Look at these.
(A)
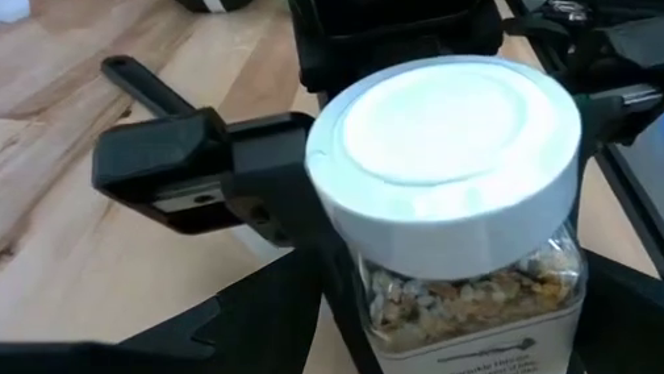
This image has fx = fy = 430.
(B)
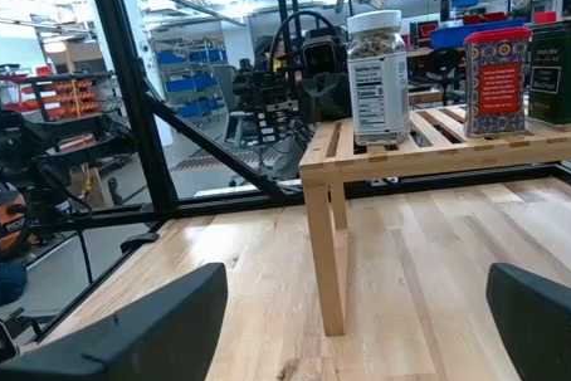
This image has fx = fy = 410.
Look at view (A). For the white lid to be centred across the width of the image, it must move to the left.
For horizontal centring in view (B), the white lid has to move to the left.
